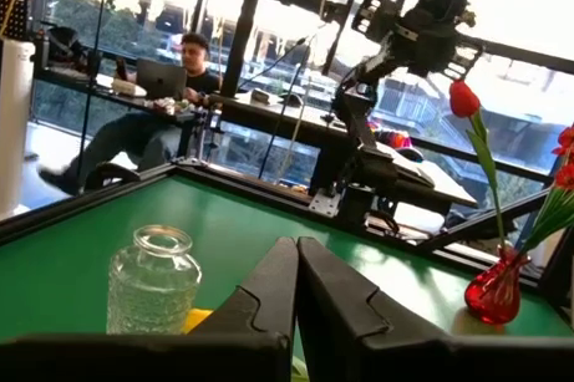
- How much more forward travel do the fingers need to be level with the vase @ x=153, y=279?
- 18.1 cm
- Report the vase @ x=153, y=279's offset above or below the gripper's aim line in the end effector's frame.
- Down by 12.5 cm
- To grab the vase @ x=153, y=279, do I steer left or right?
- Left
